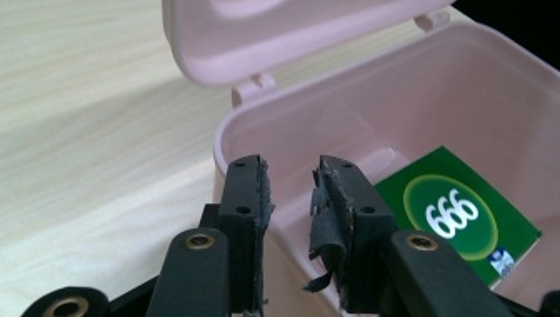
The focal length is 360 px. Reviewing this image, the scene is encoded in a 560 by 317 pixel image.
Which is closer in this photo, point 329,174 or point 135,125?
point 329,174

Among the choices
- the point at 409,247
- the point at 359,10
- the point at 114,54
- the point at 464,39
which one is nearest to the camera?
the point at 409,247

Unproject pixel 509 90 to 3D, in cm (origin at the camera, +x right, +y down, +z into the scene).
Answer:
(15.1, -4.4, 24.8)

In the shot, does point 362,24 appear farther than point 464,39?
No

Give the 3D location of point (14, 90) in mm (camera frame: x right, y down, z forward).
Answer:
(-222, -56, 290)

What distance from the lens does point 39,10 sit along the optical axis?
35.9 centimetres

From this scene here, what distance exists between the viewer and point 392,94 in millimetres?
256

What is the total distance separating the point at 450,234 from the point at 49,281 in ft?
0.764

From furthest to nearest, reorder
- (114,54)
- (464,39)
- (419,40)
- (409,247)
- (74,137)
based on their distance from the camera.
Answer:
1. (114,54)
2. (74,137)
3. (464,39)
4. (419,40)
5. (409,247)

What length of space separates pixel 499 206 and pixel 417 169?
0.163ft

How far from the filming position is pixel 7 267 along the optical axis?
20.8 centimetres

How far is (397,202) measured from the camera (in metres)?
0.201

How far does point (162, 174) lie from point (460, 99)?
22.8cm

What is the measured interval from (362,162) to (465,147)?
3.07 inches

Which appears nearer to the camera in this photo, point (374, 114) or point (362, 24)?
point (362, 24)

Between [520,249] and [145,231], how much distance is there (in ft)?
0.738

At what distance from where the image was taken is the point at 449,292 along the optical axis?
0.058 meters

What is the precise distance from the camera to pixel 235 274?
77mm

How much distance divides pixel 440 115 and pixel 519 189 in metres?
0.075

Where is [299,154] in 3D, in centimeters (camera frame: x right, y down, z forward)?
(1.1, -0.2, 22.2)

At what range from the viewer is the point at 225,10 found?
0.486 feet

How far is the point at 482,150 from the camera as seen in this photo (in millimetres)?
273

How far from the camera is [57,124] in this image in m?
0.279
